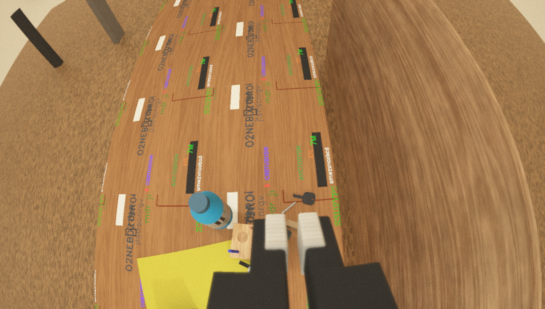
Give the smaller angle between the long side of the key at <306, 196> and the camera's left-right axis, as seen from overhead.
14°
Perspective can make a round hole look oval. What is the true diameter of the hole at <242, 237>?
2.0cm
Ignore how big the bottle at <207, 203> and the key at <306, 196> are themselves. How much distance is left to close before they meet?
11.7cm
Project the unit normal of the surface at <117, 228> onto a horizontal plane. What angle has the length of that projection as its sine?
0°
